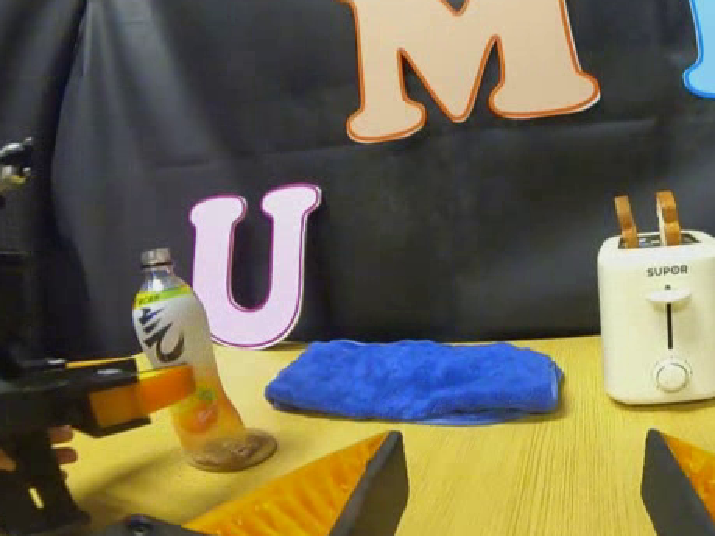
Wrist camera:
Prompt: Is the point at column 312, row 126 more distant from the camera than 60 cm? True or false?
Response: true

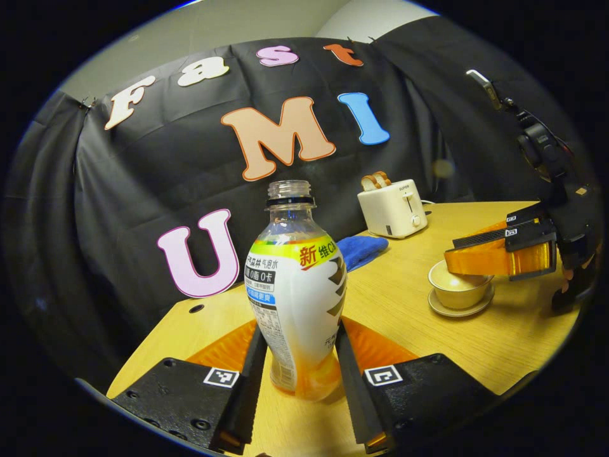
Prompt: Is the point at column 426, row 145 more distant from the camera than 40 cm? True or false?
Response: true

